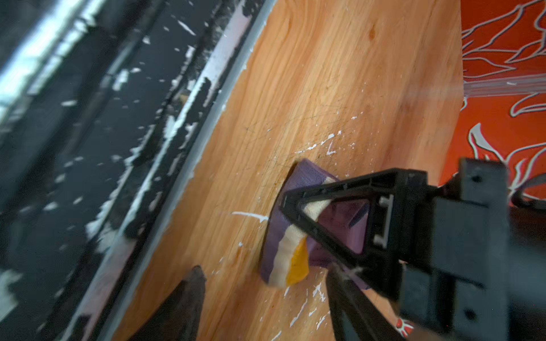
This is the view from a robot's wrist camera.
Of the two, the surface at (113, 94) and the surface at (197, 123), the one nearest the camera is the surface at (113, 94).
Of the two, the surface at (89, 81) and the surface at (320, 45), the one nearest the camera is the surface at (89, 81).
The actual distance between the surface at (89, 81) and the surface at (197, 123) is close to 5 centimetres.
